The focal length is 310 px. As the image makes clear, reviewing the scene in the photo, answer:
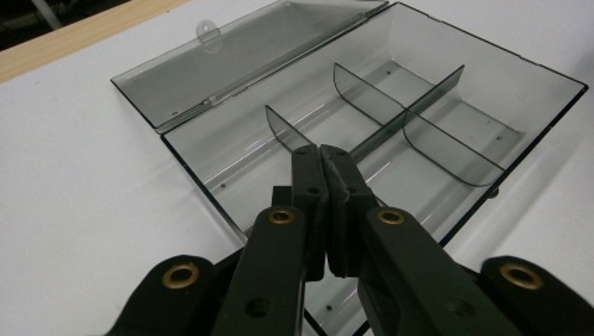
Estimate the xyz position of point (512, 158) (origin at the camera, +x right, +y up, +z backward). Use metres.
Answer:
(0.132, 0.006, -0.185)

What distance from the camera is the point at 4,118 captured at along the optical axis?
22.3 cm

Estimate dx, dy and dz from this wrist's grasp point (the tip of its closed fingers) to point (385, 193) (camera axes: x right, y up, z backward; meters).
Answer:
(0.041, -0.007, -0.061)

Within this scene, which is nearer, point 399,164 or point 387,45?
point 399,164

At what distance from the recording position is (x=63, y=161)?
198 millimetres

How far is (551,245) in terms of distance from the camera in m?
0.155

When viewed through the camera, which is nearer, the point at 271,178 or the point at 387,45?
the point at 271,178

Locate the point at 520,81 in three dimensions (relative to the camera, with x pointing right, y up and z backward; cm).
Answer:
(13.2, 5.1, -17.9)

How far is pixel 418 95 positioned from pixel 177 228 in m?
0.184

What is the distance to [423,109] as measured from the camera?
0.646 feet

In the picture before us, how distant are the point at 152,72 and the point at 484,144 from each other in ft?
0.826

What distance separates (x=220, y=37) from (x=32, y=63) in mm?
194

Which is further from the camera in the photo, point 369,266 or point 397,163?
point 397,163

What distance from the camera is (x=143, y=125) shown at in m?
0.214

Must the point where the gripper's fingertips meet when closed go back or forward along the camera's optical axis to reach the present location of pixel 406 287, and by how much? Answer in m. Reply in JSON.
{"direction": "back", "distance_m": 0.059}

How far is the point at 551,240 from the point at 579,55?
0.589ft

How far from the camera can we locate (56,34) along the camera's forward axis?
1.070 feet

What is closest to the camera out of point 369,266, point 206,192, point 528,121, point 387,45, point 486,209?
point 369,266

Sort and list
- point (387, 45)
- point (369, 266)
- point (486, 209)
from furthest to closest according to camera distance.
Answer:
point (387, 45) → point (486, 209) → point (369, 266)

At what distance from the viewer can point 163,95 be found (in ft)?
0.756

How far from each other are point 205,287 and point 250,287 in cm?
1.0

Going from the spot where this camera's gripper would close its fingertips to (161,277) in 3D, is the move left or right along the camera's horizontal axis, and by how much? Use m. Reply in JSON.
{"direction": "left", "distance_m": 0.036}

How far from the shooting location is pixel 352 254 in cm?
8.3

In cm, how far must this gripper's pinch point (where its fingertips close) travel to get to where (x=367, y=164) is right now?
8.0

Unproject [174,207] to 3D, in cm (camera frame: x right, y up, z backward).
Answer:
(-7.1, -2.3, -17.5)

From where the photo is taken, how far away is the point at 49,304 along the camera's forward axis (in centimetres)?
14.7

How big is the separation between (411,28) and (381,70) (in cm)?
3.6
